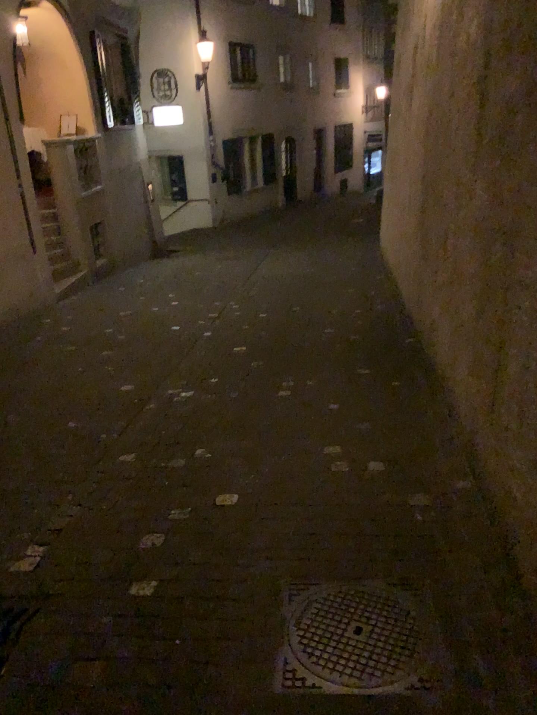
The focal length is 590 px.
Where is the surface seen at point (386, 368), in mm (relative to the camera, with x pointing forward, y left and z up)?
(4453, -894, -143)

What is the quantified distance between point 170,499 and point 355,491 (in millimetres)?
878

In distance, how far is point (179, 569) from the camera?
2.29 meters

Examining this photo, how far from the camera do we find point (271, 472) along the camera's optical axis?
3031 millimetres

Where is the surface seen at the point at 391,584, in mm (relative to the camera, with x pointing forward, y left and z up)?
(2135, -449, -847)

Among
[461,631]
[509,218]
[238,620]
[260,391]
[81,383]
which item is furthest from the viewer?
[81,383]

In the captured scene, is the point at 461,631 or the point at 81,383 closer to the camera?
the point at 461,631

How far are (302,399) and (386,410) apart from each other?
599mm

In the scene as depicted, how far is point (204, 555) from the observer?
2.36 meters

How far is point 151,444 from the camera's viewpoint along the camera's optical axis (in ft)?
11.5

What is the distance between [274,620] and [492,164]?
194 cm

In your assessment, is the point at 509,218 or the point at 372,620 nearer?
the point at 372,620

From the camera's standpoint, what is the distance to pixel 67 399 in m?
4.27

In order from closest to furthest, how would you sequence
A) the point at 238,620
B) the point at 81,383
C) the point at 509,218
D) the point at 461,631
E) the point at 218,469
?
the point at 461,631 → the point at 238,620 → the point at 509,218 → the point at 218,469 → the point at 81,383

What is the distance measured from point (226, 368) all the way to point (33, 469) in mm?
1879

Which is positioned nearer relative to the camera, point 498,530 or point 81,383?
point 498,530

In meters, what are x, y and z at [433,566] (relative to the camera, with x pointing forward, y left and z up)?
(2.20, -0.62, -0.81)

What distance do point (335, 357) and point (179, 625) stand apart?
121 inches

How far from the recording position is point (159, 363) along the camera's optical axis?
16.4 ft

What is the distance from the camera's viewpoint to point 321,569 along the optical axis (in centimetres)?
223

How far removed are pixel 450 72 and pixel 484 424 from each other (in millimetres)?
2416

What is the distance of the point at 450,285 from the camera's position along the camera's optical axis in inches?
137

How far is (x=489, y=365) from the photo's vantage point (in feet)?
7.79
